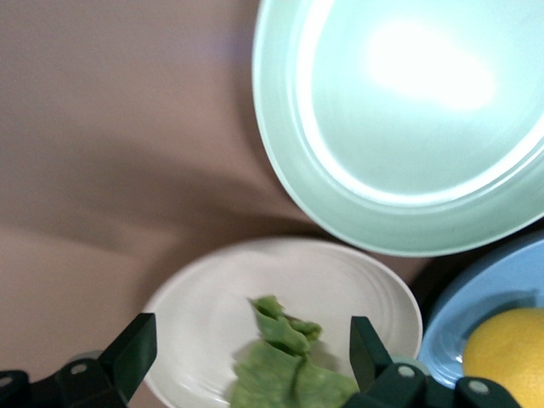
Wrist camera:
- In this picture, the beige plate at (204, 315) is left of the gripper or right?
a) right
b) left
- b
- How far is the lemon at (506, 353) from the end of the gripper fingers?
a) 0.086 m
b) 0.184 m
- b
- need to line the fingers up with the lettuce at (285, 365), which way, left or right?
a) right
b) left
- a
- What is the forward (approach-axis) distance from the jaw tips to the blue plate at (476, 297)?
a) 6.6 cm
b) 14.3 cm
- a
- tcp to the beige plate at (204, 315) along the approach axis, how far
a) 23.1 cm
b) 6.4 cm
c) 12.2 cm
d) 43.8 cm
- b
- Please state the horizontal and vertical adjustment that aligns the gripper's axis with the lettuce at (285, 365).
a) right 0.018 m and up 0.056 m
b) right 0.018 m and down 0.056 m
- b
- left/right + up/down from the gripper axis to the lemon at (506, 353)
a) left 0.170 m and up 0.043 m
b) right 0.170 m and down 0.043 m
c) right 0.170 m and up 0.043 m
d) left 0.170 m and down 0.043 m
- b
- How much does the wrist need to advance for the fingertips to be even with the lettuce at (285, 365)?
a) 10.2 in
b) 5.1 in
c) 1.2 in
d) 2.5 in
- d
